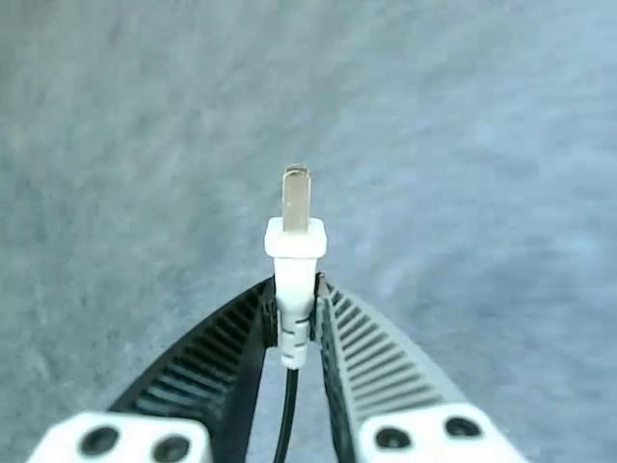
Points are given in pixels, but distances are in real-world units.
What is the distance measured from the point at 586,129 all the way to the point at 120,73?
17.2cm

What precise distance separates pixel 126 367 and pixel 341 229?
11.9cm

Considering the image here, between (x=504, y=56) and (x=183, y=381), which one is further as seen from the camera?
(x=504, y=56)

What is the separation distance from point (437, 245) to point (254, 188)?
0.074 m

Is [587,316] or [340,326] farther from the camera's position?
[587,316]

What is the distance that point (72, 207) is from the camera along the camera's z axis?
18.8cm

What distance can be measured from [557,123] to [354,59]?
0.242ft

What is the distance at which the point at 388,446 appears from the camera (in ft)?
0.237

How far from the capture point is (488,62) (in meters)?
0.149

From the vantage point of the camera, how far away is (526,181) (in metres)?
0.155

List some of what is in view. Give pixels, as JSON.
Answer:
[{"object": "white two-prong plug", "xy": [294, 261]}]

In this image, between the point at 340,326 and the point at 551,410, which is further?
the point at 551,410

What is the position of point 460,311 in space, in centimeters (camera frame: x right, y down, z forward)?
(5.9, 3.1, 16.9)

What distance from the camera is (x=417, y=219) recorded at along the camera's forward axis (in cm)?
16.5

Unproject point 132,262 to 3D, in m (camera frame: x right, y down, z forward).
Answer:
(-0.076, 0.013, 0.189)

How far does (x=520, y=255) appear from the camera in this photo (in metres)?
0.161

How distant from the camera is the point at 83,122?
0.179 m

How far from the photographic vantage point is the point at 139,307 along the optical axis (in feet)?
0.634
